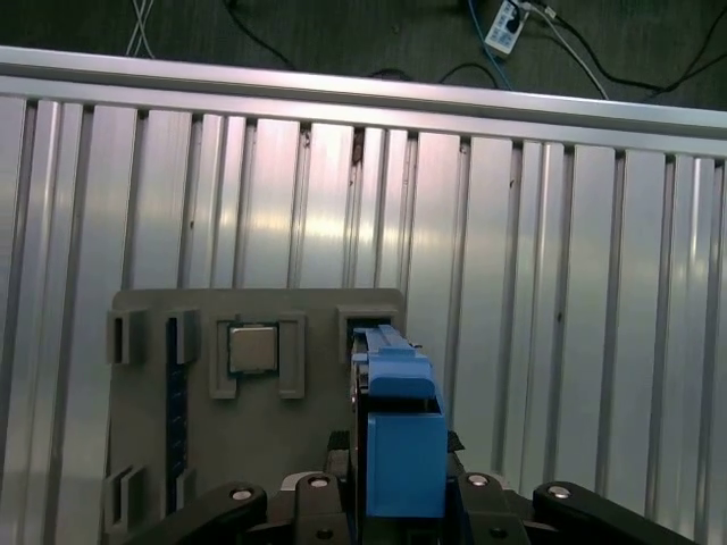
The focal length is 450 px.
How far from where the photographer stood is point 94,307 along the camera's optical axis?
324 mm

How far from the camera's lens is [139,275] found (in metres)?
0.326

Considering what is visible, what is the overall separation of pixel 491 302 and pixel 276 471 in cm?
19.7

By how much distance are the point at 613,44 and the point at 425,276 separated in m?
1.269

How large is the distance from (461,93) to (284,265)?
184 millimetres

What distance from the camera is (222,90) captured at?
1.099 ft

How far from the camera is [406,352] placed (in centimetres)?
13.7

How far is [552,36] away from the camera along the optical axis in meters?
1.212

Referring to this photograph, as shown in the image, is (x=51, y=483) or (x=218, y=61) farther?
(x=218, y=61)

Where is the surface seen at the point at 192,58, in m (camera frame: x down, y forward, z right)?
(-0.580, 1.182, -0.445)

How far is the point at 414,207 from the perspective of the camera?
33.5 centimetres

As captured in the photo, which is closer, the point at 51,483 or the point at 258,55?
the point at 51,483

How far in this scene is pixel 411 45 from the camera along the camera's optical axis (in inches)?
46.97

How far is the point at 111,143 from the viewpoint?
0.329m

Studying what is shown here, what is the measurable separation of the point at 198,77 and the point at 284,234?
133 mm

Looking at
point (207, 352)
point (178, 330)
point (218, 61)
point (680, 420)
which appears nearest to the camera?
point (178, 330)

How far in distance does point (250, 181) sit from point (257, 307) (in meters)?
0.094

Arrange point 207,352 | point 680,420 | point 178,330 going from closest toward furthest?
point 178,330, point 207,352, point 680,420

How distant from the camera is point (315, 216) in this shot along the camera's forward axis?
332mm

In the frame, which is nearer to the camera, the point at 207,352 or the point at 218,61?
the point at 207,352

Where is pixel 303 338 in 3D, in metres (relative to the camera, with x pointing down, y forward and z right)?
(0.042, 0.313, -0.040)

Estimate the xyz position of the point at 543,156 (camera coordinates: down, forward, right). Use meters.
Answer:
(-0.093, 0.341, 0.139)

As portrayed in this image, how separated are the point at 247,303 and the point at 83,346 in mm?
124
